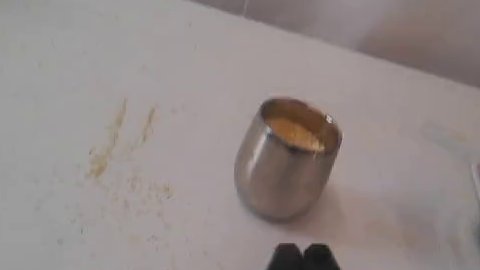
will need to grip the small steel cup, how wide is it
Answer in mm. Roughly is fine. Answer: 68
depth from camera for the small steel cup
Answer in mm. Roughly is fine. Answer: 348
